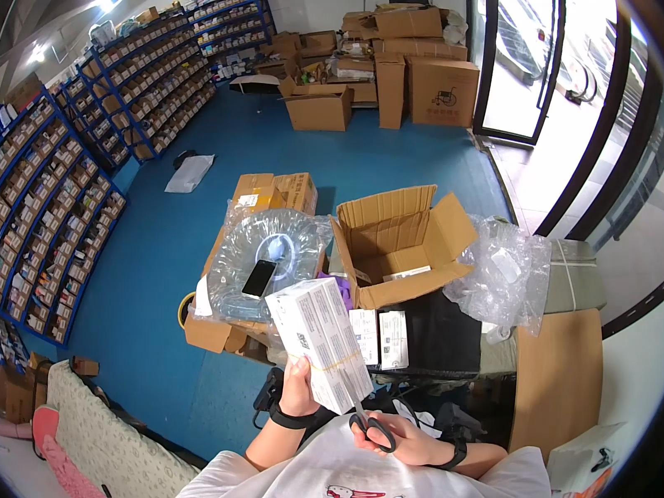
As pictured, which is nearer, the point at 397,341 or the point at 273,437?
the point at 273,437

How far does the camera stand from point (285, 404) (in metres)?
0.288

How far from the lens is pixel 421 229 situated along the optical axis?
77.5 centimetres

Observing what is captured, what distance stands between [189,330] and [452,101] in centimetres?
284.3

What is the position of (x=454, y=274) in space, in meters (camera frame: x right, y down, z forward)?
(0.272, 0.059, 0.517)

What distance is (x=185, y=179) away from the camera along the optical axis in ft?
7.038

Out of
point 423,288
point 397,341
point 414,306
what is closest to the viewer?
point 423,288

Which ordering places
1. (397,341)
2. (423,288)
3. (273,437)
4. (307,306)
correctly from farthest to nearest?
(397,341), (423,288), (273,437), (307,306)

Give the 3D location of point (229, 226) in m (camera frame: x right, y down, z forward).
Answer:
(-0.352, -0.075, 0.828)

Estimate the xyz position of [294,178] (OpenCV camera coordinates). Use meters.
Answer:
(-0.222, -0.420, 1.477)

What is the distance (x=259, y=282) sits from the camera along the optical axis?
0.783m

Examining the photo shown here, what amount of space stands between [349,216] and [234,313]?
1.339ft

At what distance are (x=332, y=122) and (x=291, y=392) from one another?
2444 mm

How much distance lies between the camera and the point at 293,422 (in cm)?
29.5

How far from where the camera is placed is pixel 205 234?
78.64 inches

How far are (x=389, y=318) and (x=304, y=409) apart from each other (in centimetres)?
43.2

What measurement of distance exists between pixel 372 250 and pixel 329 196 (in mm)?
1385

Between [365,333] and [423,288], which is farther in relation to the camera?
[365,333]

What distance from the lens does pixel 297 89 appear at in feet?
7.625

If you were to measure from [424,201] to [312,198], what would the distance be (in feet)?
3.160

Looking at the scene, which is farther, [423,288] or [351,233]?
[351,233]

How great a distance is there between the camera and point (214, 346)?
2.940 ft

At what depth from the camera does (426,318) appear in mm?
711
